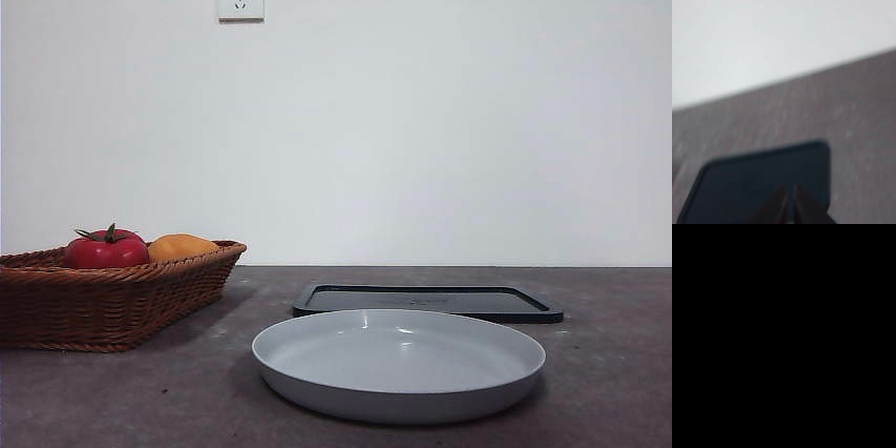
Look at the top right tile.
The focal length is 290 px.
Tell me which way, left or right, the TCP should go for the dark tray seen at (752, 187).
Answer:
left
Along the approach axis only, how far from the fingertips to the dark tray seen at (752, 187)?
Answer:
0.320 meters
